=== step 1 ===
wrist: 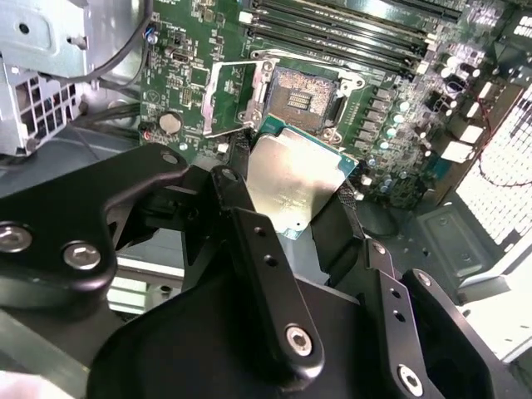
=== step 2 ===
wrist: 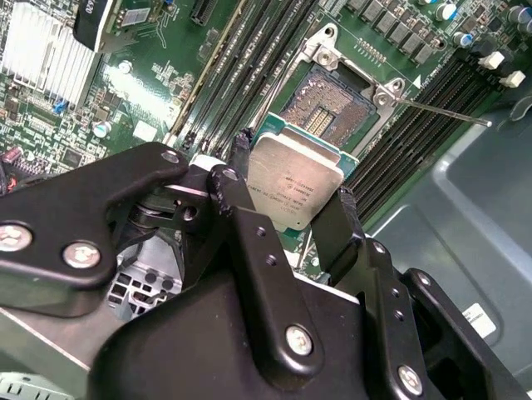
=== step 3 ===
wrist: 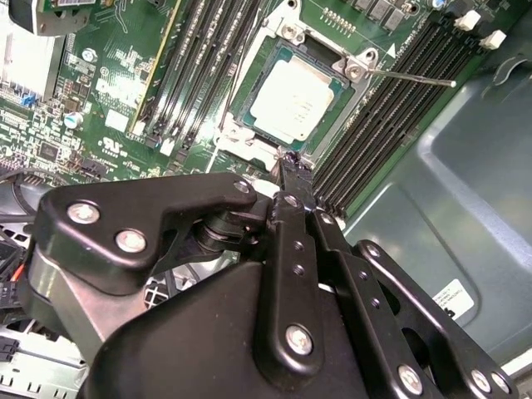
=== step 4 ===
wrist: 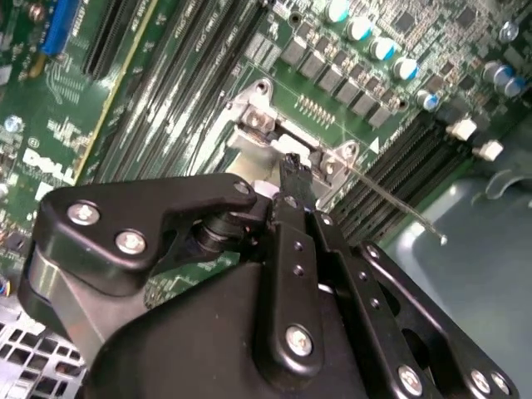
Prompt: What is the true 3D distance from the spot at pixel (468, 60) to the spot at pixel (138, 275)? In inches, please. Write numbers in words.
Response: seven inches

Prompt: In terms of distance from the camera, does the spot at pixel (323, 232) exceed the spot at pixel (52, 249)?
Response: yep

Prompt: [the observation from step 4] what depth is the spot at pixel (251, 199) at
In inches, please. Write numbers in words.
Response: four inches

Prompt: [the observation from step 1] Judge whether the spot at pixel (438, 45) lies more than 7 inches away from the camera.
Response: yep

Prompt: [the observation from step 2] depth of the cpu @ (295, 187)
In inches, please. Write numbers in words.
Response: six inches

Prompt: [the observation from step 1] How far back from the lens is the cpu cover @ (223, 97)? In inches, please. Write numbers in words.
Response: twelve inches

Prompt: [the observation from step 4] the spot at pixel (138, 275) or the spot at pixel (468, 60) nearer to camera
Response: the spot at pixel (138, 275)

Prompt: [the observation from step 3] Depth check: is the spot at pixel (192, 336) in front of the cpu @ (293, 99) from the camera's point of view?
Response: yep

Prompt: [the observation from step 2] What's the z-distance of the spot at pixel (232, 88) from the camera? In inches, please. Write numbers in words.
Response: eight inches

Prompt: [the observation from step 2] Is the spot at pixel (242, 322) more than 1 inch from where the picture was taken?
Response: yep

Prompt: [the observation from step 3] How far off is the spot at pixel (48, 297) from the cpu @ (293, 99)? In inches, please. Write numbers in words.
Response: seven inches

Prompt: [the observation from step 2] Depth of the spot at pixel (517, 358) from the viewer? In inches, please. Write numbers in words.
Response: six inches

